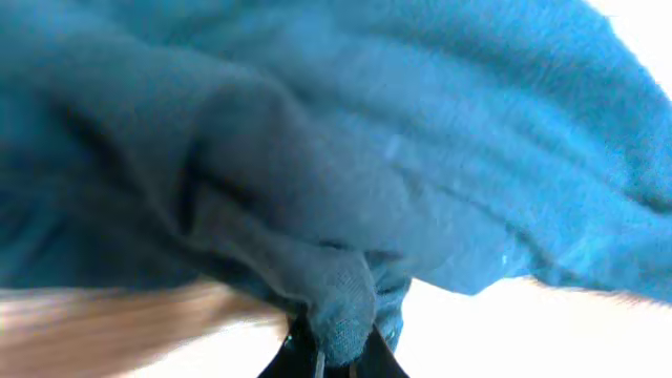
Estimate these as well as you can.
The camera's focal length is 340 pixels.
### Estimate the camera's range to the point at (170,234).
Somewhere near 9.6 cm.

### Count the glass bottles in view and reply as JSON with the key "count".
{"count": 0}

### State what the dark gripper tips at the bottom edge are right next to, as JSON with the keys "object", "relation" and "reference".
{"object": "dark gripper tips", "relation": "next to", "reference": "blue cloth"}

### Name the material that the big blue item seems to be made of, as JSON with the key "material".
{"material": "fabric"}

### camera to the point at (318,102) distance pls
I'd estimate 11.2 cm.

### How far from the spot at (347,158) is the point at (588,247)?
Looks like 12.4 cm.

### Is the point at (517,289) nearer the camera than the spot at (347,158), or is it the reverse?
The spot at (347,158), by the look of it.

